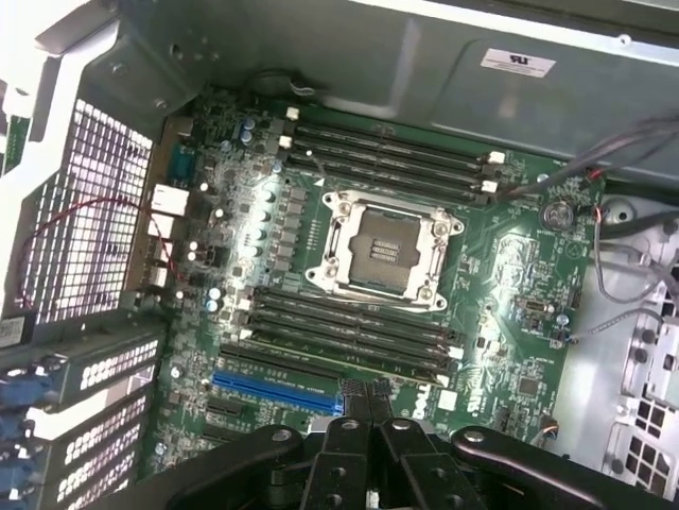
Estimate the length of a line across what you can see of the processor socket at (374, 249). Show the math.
Physical size ≈ 8.4 cm
Edges: (326, 240), (443, 264)
Size in the image = √((443 - 326)² + (264 - 240)²) = 119 px
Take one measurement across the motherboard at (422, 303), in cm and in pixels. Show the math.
Physical size ≈ 29.2 cm
Edges: (170, 282), (574, 316)
Size in the image = √((574 - 170)² + (316 - 282)²) = 405 px
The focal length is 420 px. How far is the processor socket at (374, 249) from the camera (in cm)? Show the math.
Distance from the camera = focal length · physical size / size in the image = 420 · 8.4 / 119 = 29.6 cm
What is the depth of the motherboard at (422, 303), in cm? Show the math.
Distance from the camera = focal length · physical size / size in the image = 420 · 29.2 / 405 = 30.3 cm
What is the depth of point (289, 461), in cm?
9.5
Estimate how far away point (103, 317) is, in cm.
25.7
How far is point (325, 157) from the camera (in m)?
0.300
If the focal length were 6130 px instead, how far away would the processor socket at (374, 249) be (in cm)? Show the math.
Distance from the camera = focal length · physical size / size in the image = 6130 · 8.4 / 119 = 432.7 cm
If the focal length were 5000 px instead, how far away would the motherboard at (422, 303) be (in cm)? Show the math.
Distance from the camera = focal length · physical size / size in the image = 5000 · 29.2 / 405 = 360.5 cm
